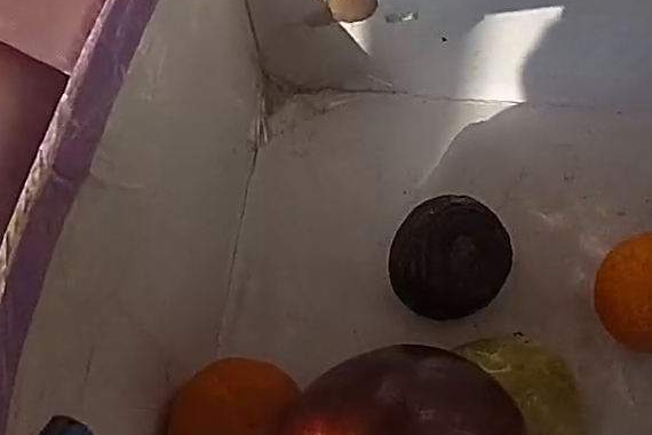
**Question:** Looking at this photo, what's the depth of the green fruit @ (537,379) (inches)?
**Answer:** 8.0

**Question:** Looking at the picture, what's the actual width of the dark round fruit @ (453,254) (inches)?
**Answer:** 1.5

**Question:** I'd like the distance from the camera to the dark round fruit @ (453,254). [inches]
**Answer:** 8.5

